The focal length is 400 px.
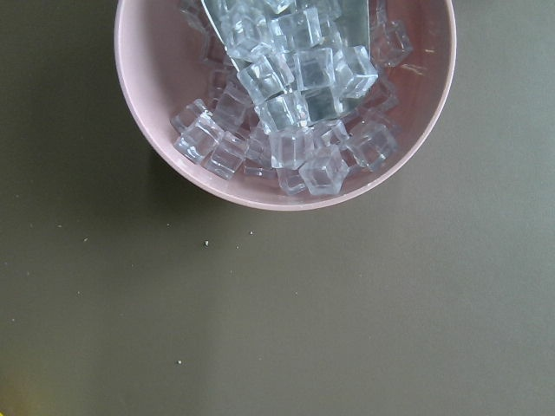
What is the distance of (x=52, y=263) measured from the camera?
0.33 meters

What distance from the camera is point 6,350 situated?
12.80 inches

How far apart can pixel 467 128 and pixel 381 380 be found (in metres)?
0.22

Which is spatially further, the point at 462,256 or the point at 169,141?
the point at 462,256

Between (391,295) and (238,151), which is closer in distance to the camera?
(238,151)

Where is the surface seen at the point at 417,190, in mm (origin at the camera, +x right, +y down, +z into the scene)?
(114, -14, 330)

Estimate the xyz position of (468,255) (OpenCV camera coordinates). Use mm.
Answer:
(157, 40, 330)

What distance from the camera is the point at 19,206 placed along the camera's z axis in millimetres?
326

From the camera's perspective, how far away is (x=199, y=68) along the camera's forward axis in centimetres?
30.7

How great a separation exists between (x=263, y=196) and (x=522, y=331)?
25.0 cm

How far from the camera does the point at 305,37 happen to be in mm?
234

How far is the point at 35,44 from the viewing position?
1.071ft

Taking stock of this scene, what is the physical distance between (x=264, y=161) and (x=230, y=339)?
0.15 meters

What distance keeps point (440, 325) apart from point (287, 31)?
256 millimetres

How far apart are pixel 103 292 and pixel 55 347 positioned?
0.197 ft

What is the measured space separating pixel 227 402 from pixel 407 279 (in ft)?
0.58

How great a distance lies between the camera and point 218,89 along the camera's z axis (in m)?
0.30

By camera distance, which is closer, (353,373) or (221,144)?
(221,144)

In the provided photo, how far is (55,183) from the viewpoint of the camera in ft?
1.07

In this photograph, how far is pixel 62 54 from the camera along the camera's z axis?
1.072 ft

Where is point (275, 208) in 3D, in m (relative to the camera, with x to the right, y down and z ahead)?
(-0.002, 0.001, 0.231)
